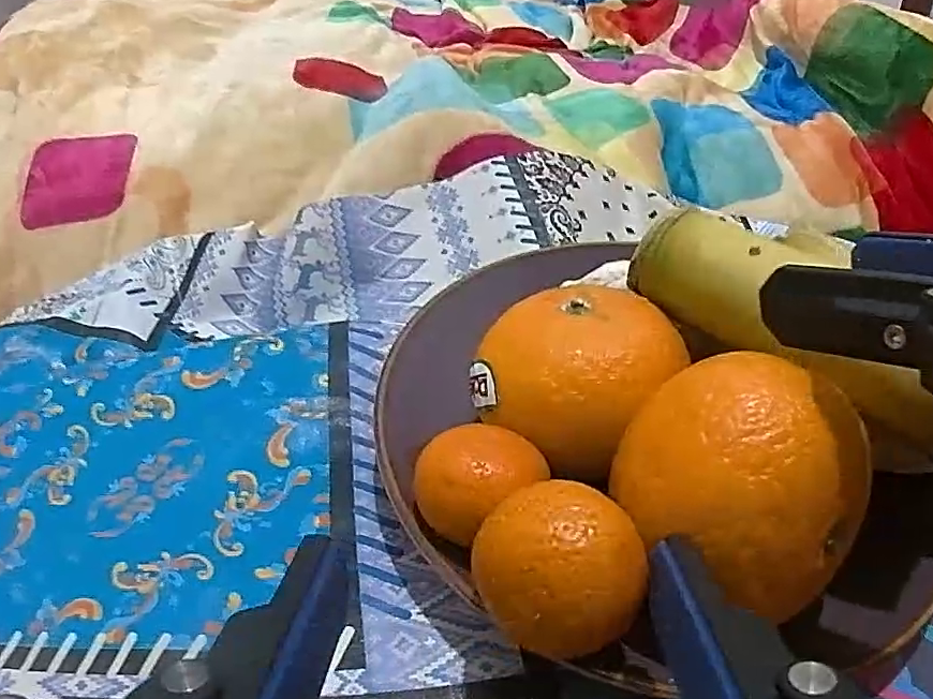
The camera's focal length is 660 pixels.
Which would a vertical shutter slit moving right-to-left across the frame expose first, the yellow corn cob or the small orange located at (559, 565)? -> the yellow corn cob
Seen from the camera, which direction should I sweep my arm to get from the yellow corn cob over to the small orange located at (559, 565): left or right? -> left
Suppose the image is rotated 180 degrees. Which of the yellow corn cob or the small orange located at (559, 565) would end up nearer the top edge? -> the small orange
